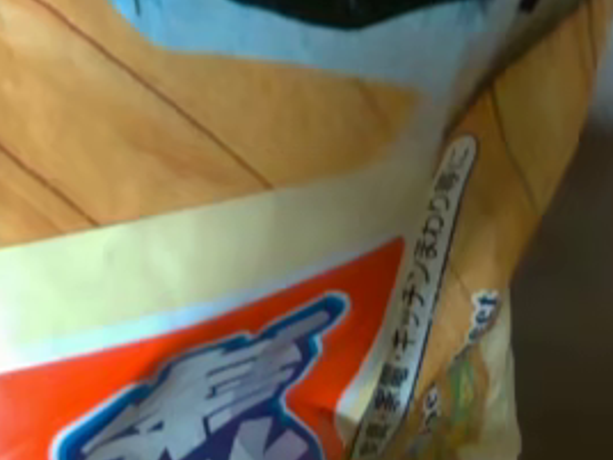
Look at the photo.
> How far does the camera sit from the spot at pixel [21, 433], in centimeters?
5 cm.
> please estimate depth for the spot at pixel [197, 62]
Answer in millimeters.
57 mm.
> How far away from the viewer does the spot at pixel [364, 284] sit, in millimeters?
71 mm.
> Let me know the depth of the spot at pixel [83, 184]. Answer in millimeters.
54 mm.
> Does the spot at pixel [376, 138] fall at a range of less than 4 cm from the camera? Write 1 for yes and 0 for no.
0
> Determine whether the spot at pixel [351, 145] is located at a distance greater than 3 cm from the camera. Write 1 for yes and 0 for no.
1
